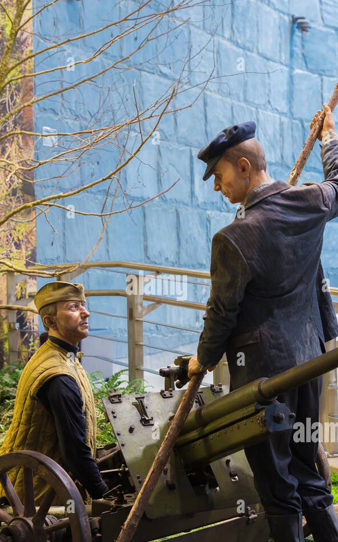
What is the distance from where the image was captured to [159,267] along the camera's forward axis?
710cm

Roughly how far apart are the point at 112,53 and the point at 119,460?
6440mm

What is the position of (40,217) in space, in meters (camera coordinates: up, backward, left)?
(0.60, -9.01, 1.44)

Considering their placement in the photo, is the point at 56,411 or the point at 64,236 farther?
the point at 64,236

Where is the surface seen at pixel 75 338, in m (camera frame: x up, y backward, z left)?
(-0.33, -3.96, 0.46)

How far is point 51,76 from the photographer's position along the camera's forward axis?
913 cm

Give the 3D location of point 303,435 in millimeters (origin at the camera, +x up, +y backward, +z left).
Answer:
(-728, -3526, -593)

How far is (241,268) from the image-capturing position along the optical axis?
3344 millimetres

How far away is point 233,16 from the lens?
10748 millimetres

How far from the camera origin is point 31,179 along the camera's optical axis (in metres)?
8.92

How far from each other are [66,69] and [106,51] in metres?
0.55

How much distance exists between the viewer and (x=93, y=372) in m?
8.00

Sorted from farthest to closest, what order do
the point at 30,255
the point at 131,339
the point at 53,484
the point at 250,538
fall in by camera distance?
1. the point at 30,255
2. the point at 131,339
3. the point at 250,538
4. the point at 53,484

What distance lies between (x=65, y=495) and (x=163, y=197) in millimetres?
6960

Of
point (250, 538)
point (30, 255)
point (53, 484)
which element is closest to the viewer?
point (53, 484)

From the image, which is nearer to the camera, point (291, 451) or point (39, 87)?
point (291, 451)

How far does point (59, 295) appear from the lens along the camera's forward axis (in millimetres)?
3911

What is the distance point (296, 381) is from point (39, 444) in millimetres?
1350

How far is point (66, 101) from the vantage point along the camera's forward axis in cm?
912

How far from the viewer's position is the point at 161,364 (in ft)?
34.0

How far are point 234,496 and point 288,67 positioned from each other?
8.78 metres

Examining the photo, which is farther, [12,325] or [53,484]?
[12,325]

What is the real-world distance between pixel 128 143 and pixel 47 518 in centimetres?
665
